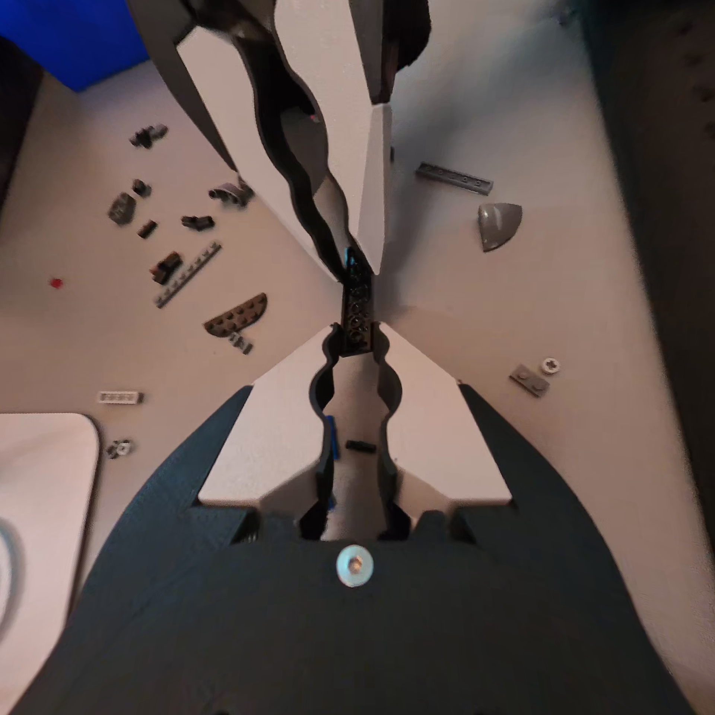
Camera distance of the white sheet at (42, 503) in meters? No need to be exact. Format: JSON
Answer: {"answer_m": 0.20}
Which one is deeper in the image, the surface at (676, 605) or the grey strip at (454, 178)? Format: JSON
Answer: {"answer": "grey strip at (454, 178)"}
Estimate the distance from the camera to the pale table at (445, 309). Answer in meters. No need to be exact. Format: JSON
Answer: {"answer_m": 0.17}
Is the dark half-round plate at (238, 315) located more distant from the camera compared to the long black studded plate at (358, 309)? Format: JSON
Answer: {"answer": true}
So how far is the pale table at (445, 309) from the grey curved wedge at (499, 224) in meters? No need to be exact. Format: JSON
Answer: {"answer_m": 0.06}
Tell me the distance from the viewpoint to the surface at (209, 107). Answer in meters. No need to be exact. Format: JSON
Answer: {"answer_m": 0.12}
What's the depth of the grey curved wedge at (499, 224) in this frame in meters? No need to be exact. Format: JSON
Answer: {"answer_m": 0.17}
